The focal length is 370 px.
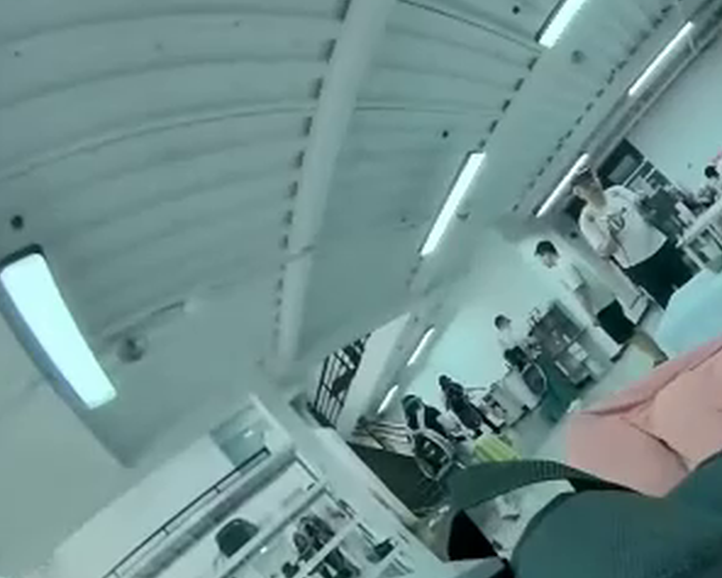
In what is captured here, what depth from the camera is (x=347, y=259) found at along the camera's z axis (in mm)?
3919

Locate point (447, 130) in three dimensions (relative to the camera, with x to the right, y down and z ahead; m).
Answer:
(0.686, -1.450, 3.314)

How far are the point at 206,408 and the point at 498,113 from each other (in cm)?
407.4

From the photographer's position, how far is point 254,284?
329.8 centimetres

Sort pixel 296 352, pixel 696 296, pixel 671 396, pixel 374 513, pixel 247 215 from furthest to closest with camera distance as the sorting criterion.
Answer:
pixel 296 352
pixel 374 513
pixel 247 215
pixel 696 296
pixel 671 396

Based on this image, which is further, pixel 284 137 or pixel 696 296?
pixel 284 137

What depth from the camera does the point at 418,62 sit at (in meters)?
2.52

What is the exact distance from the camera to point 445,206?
11.359 feet

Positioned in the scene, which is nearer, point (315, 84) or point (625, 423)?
point (625, 423)

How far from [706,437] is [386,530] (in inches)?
139.14

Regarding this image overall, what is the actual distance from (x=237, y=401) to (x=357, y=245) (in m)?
1.95

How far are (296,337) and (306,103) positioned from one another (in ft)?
7.58

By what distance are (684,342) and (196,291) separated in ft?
10.09

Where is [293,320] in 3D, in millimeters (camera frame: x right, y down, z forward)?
(-640, 290, 3749)

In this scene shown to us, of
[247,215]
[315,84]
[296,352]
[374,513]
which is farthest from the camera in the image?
[296,352]

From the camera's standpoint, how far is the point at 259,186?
2.61m

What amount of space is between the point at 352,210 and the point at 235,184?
119.6cm

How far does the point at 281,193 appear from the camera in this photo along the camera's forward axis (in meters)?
2.78

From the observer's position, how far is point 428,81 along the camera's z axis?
2717 millimetres

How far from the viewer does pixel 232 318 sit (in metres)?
3.40

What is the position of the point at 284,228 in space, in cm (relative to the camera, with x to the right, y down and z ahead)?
(-58.7, -46.2, 305.6)

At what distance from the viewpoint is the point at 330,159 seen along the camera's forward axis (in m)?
2.55

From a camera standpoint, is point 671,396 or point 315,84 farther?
point 315,84
